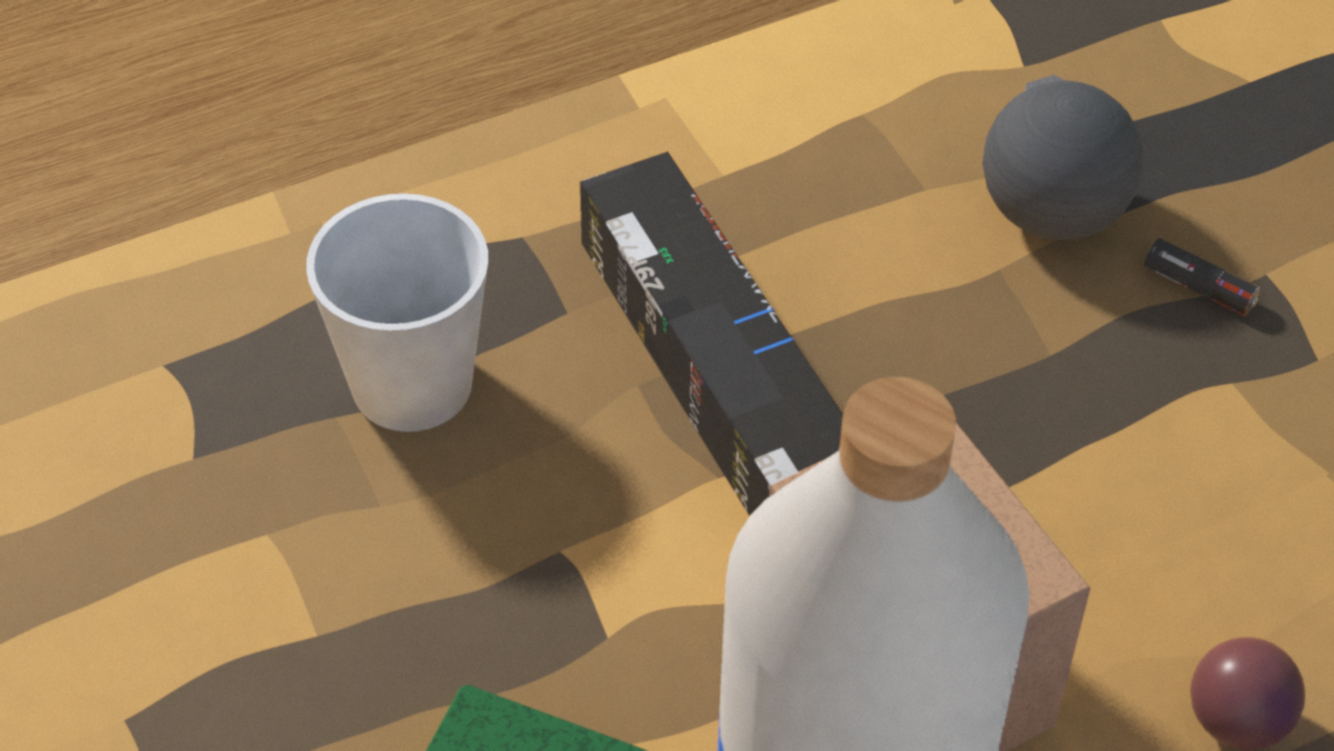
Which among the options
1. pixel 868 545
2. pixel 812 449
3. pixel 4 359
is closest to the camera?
pixel 868 545

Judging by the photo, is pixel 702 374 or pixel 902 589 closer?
pixel 902 589

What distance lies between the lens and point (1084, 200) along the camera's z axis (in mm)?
1061

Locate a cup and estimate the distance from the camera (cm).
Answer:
[402, 284], 104.3 cm

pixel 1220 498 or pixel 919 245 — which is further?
pixel 919 245

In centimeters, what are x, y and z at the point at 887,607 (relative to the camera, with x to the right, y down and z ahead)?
(6.0, 6.3, 66.9)

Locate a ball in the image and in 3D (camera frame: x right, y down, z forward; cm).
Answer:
(1247,693), at (21.7, 11.9, 91.4)

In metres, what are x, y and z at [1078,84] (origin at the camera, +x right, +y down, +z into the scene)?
(0.181, -0.128, 1.076)

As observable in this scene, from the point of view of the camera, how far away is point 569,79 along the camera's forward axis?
2.137 metres

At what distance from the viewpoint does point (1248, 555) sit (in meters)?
1.000

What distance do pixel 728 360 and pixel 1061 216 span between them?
17.0cm

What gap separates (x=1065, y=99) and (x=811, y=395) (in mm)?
185

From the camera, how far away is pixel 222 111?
6.919 ft

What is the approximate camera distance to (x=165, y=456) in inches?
40.47

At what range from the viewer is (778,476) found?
971 millimetres

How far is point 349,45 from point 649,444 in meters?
1.204

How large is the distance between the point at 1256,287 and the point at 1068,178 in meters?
0.098

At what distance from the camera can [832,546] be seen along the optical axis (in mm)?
669

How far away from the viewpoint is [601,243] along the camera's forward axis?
1.073 m
